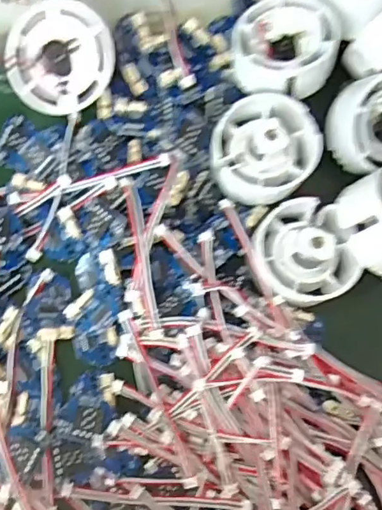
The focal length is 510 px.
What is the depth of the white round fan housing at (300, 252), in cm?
26.6
